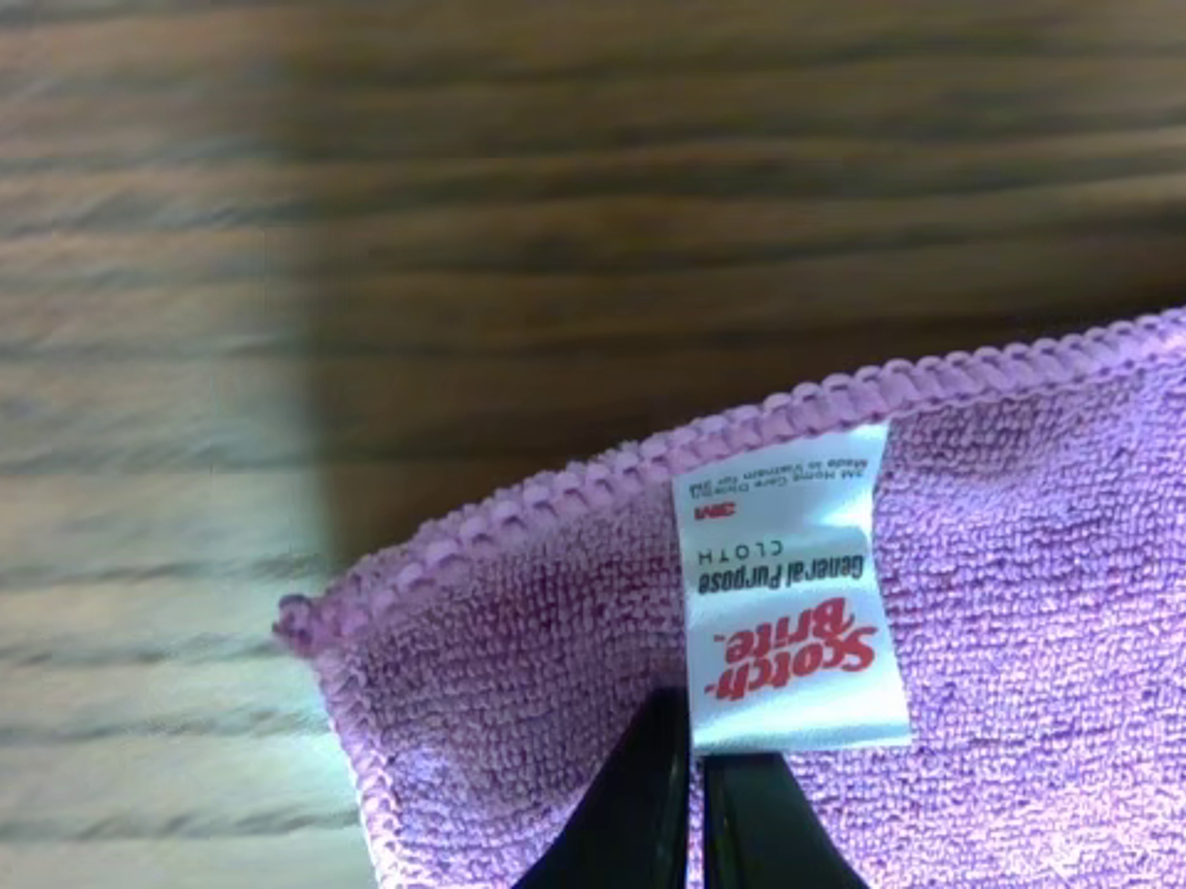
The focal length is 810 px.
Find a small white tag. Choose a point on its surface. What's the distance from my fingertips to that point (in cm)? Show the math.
Where the fingertips would meet: pixel (683, 731), depth ≈ 9.5 cm
Small white tag: pixel (789, 588), depth ≈ 8.8 cm
Ahead = object depth - fingertip depth = 8.8 - 9.5 = -0.7 cm
Right of the fingertips ≈ 1.2 cm
Down from the fingertips ≈ -1.8 cm
Total distance = sqrt(ahead^2 + right^2 + down^2) = sqrt((-0.7)^2 + 1.2^2 + (-1.8)^2) = 2.3 cm
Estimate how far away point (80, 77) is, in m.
0.07
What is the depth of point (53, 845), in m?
0.09
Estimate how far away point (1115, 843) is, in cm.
10.8
